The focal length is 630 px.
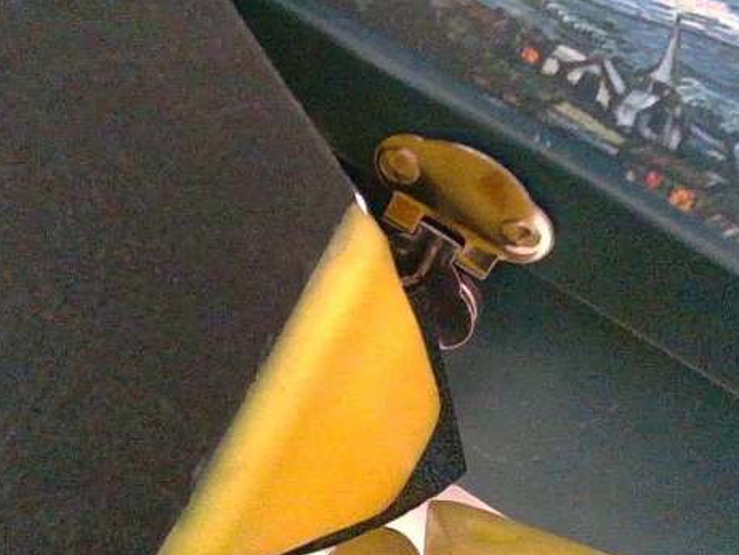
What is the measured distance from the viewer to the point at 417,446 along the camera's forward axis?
0.076 metres

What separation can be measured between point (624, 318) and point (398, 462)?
33 millimetres

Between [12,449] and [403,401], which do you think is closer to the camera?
[12,449]

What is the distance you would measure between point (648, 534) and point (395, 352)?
8.9 centimetres

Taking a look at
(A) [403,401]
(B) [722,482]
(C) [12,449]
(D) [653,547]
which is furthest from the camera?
(D) [653,547]

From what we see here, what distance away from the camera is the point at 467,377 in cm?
10.9

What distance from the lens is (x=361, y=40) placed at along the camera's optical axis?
0.073 metres

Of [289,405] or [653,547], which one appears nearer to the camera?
[289,405]

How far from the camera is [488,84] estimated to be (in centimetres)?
7.4

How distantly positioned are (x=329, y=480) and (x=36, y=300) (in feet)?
0.103

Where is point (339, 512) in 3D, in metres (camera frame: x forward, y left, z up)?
(0.064, 0.003, -0.024)

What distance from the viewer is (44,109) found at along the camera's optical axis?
4.1 centimetres

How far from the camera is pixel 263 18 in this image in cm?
7.5

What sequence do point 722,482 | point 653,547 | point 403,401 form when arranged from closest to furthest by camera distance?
point 403,401, point 722,482, point 653,547

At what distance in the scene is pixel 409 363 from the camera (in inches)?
2.51

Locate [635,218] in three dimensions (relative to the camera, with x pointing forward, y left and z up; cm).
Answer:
(7.1, -2.9, 0.6)

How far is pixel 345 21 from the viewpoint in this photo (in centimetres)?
7.3

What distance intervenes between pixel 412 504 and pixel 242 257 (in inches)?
1.89

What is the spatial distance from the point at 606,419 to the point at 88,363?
0.084m

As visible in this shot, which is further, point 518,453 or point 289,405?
point 518,453

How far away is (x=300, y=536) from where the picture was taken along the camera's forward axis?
0.059 metres

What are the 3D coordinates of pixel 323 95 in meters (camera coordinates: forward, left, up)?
(0.079, 0.006, 0.023)
